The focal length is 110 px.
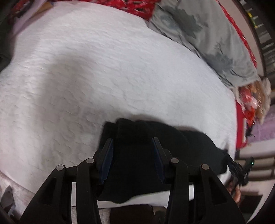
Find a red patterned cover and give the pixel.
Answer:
[137, 6]

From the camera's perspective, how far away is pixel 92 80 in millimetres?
164

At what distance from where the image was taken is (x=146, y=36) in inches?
9.51

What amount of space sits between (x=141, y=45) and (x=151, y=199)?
363mm

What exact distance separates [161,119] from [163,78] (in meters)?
0.095

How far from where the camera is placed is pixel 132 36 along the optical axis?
0.731ft

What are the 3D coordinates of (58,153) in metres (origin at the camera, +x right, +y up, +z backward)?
(-0.114, -0.062, -0.125)

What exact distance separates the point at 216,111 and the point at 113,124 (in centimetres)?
37.3

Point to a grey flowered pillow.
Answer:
[206,34]

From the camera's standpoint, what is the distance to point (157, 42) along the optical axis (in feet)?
0.829

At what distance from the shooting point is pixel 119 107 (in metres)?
0.175

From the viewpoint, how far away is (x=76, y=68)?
0.513 feet

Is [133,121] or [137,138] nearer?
[137,138]

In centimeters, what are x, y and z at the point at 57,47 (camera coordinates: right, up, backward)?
(-15.7, 13.7, -14.9)

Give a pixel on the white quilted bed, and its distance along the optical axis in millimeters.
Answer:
(103, 68), 175 millimeters

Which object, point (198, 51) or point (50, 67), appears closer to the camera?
point (50, 67)

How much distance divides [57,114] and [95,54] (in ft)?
0.430

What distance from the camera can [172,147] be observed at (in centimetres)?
17.3

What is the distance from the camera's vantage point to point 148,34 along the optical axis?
25.0 cm

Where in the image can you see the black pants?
[197, 150]

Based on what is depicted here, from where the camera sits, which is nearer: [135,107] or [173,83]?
[135,107]
